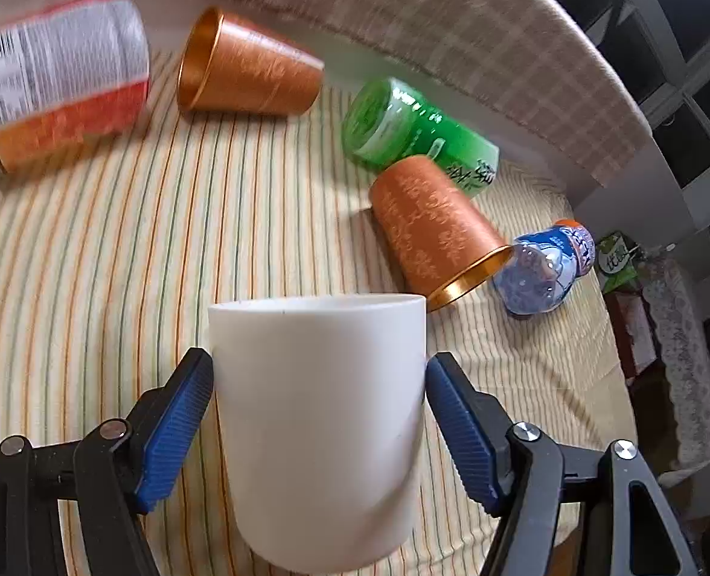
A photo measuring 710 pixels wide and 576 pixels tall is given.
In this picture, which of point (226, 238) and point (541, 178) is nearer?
point (226, 238)

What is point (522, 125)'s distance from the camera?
36.2cm

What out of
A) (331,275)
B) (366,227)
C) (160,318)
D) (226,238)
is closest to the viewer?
(160,318)

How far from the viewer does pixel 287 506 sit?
0.304 ft

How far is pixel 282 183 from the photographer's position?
227 mm

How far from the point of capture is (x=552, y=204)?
17.47 inches

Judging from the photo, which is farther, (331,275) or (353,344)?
(331,275)

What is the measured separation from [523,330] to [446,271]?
0.150 meters

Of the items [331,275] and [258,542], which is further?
[331,275]

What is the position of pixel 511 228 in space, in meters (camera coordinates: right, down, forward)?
(0.165, -0.059, 0.363)

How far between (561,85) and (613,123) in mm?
132

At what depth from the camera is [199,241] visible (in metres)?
0.182

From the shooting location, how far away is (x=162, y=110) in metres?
0.199

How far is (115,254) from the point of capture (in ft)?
0.505

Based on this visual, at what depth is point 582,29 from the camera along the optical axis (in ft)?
3.143

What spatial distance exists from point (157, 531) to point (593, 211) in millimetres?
779

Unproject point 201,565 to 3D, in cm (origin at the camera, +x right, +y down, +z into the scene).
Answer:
(-6.2, 12.3, 11.8)

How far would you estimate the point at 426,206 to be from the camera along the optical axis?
0.211m

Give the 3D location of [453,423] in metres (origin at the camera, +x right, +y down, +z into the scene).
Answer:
(0.027, 0.037, 0.095)

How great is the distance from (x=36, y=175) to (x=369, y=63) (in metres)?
0.260

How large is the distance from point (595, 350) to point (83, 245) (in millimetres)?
482

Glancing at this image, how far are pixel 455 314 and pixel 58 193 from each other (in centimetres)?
26.4

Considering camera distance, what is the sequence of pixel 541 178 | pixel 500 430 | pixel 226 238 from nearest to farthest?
pixel 500 430
pixel 226 238
pixel 541 178
